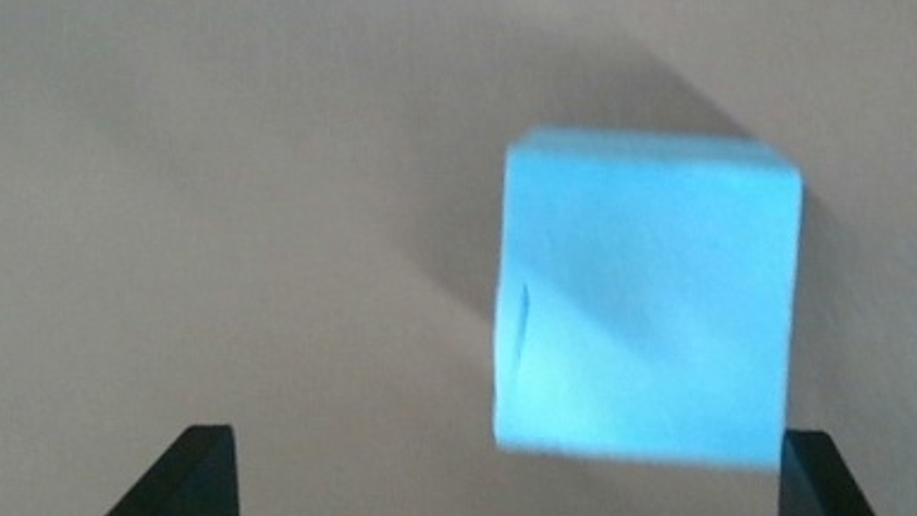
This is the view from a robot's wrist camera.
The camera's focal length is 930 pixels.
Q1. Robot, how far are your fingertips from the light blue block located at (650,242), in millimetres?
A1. about 54 millimetres

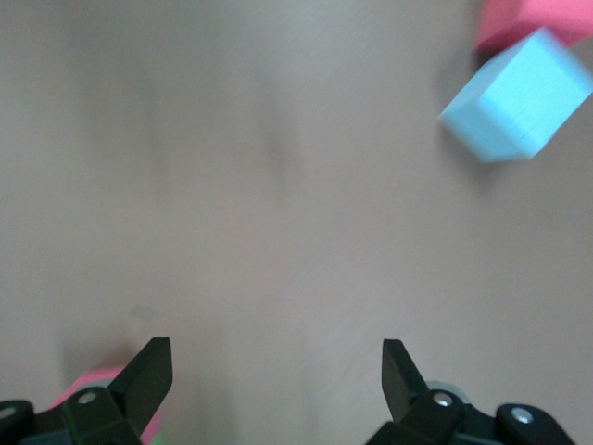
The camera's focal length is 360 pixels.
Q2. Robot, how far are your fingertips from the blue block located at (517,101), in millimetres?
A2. about 235 millimetres

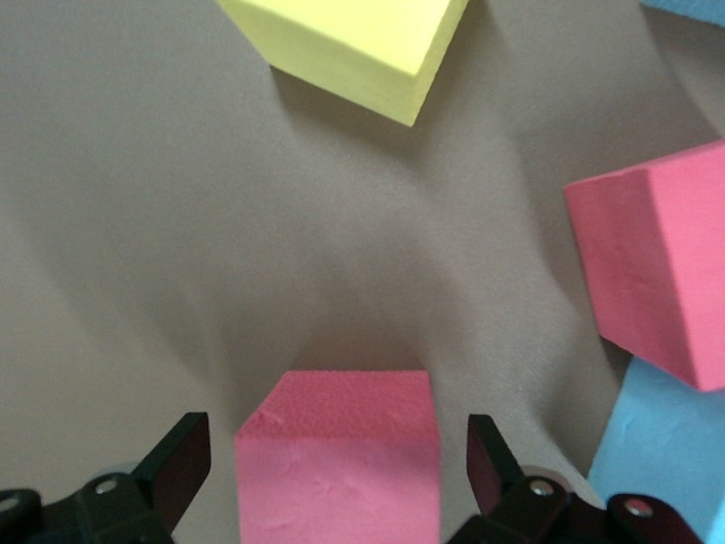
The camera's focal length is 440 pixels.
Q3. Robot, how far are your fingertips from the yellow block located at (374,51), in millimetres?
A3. about 131 millimetres

